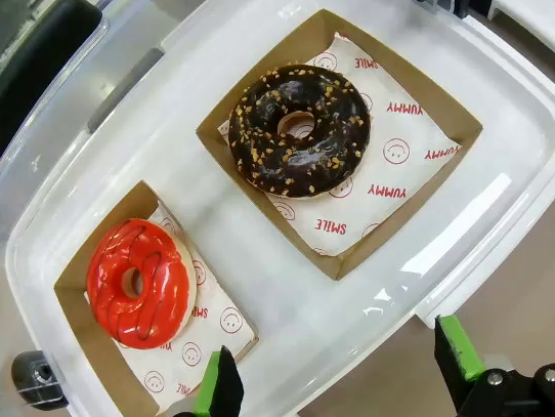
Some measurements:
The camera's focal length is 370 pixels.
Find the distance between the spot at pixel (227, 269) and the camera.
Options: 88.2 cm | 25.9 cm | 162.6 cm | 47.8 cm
25.9 cm
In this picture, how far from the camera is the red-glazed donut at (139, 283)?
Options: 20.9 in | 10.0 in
10.0 in
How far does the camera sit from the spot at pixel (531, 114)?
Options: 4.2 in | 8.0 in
8.0 in
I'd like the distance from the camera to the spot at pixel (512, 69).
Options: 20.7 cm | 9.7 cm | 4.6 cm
20.7 cm
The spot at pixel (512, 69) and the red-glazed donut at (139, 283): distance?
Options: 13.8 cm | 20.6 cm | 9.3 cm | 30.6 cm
30.6 cm
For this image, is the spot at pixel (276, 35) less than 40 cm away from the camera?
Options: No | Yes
Yes
